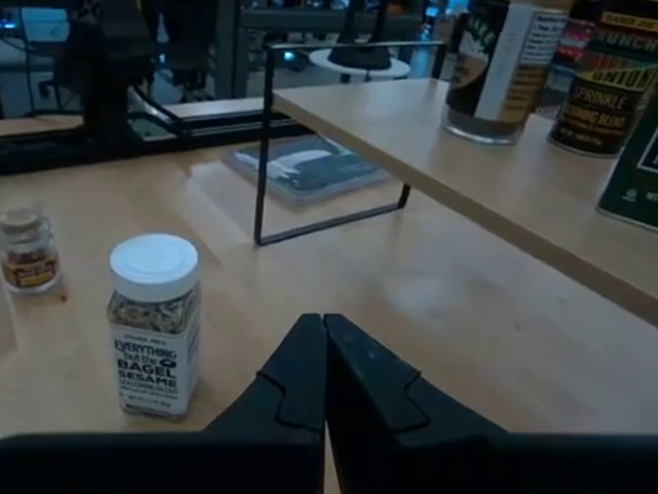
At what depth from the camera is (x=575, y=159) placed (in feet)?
1.12

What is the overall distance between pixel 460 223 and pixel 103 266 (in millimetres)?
389

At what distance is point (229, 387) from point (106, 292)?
0.459 ft

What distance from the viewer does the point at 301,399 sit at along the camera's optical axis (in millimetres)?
65

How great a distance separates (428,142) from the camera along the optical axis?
0.33 meters

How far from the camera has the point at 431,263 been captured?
48.2 centimetres

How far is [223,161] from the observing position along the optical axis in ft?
2.01

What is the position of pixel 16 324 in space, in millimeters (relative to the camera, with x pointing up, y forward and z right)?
(-57, 321, -227)

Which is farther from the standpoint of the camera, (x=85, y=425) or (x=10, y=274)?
(x=10, y=274)

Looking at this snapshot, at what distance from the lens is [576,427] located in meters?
0.34

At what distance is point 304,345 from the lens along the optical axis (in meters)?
0.09

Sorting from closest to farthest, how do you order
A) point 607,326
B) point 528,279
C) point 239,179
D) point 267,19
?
point 607,326 < point 528,279 < point 239,179 < point 267,19

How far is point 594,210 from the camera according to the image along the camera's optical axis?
27.1cm

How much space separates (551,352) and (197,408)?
28.1 cm

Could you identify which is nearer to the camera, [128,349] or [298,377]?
[298,377]

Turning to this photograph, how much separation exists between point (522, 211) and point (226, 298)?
0.23 meters

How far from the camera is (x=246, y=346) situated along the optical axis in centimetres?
34.5

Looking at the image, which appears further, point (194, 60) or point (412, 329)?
point (194, 60)

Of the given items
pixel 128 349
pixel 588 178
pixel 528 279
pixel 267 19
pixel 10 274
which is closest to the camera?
pixel 128 349

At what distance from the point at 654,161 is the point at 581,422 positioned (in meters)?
0.19

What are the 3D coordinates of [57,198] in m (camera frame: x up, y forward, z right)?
(0.051, 0.475, -0.287)

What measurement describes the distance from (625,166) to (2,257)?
0.41m

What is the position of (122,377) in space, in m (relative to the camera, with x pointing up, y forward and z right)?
(-0.075, 0.262, -0.119)
